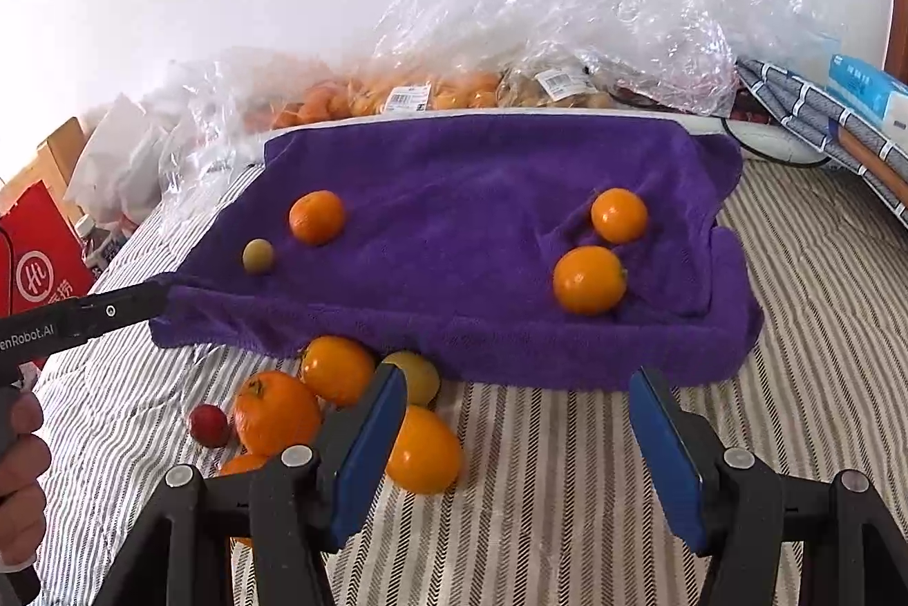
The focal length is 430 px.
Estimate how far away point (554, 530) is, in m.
0.139
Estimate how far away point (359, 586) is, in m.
0.122
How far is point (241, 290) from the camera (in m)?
0.240
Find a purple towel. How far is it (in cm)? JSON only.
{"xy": [463, 213], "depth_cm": 27.8}
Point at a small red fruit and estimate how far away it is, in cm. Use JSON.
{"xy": [209, 428], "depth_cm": 15.8}
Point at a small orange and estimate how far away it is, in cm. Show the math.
Location: (589, 278)
Edge pixels: (553, 284), (625, 276)
Size in pixels = sqrt((625 - 553)^2 + (284 - 276)^2) = 72 px
True size ≈ 3.4 cm
Depth = focal length * true size / size in pixels = 430 * 3.4 / 72 = 20.3 cm
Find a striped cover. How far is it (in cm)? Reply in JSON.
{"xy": [543, 575], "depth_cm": 12.5}
